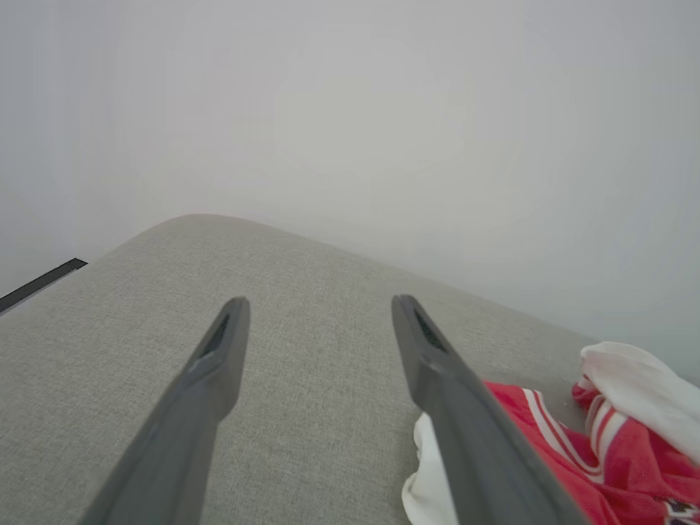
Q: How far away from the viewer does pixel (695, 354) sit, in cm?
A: 66.2 cm
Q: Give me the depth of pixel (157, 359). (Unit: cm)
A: 25.1 cm
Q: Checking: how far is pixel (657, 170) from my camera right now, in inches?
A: 20.9 in
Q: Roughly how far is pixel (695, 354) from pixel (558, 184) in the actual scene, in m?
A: 0.427 m
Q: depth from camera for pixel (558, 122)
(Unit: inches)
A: 20.4 in
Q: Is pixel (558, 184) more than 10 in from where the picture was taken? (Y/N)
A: Y
